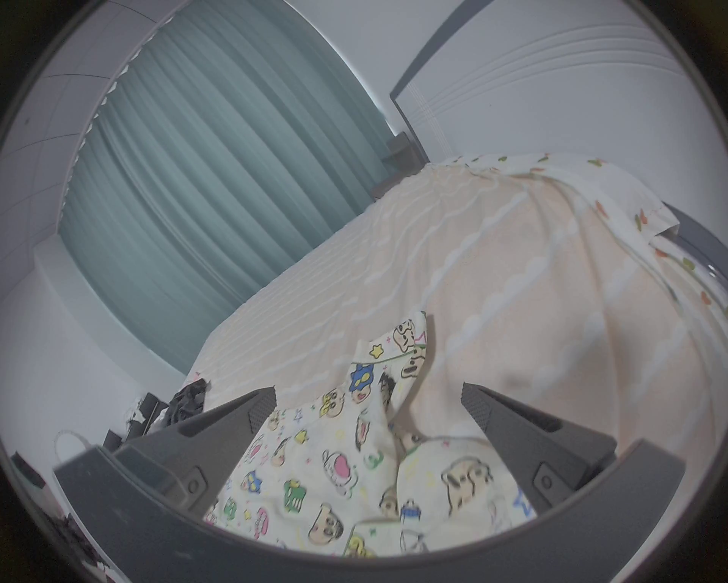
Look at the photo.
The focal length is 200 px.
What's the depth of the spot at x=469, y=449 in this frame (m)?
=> about 0.118 meters
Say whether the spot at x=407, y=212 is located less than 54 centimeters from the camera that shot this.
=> yes
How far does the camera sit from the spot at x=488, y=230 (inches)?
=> about 7.6 inches
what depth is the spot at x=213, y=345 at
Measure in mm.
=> about 1033 millimeters
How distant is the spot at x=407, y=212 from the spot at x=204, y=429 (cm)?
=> about 43.3 centimeters
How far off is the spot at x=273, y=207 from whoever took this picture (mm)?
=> about 1230 millimeters
